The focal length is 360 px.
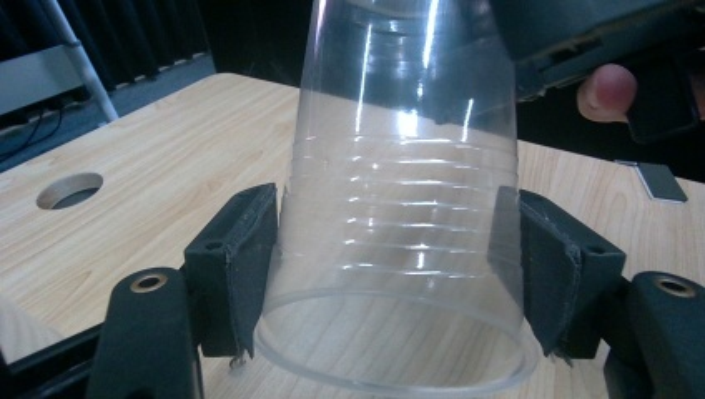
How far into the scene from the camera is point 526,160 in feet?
1.018

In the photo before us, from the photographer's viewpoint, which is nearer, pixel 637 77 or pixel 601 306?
pixel 601 306

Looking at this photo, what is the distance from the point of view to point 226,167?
0.320 metres

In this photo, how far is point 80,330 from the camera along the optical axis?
204 mm

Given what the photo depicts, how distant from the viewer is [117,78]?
6.297 feet

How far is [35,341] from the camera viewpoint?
0.200 metres

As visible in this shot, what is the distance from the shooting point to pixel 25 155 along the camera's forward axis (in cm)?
149.5

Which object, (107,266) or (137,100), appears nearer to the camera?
(107,266)

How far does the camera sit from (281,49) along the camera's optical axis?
4.324 ft

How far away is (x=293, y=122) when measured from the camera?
37.6 centimetres

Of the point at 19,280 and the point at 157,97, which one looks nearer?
the point at 19,280

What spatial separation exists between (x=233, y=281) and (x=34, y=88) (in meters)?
1.700

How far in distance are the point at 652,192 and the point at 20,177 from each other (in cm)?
52.8

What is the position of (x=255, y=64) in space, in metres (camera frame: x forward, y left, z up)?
(1.342, 0.358, 0.506)

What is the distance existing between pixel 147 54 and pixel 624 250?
2308mm

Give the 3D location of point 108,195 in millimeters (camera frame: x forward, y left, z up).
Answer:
(297, 201, 3)

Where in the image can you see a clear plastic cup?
(399,192)

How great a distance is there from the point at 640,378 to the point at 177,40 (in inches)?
98.23
